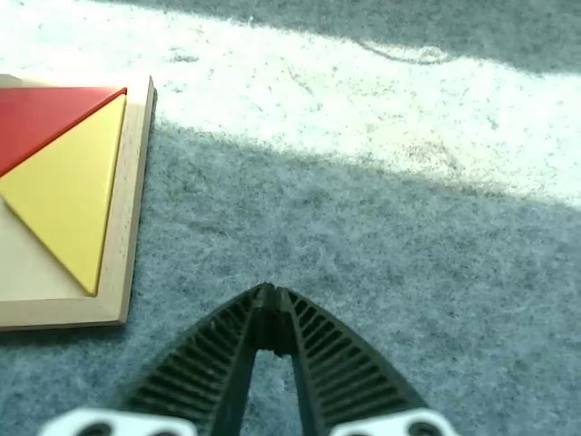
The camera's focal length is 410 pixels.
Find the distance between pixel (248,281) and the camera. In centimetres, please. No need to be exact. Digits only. 17
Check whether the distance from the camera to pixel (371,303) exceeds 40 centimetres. no
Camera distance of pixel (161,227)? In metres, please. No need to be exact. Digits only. 0.18
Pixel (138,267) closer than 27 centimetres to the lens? yes
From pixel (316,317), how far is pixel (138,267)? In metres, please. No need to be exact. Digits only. 0.09
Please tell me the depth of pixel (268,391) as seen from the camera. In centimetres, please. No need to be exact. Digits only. 15
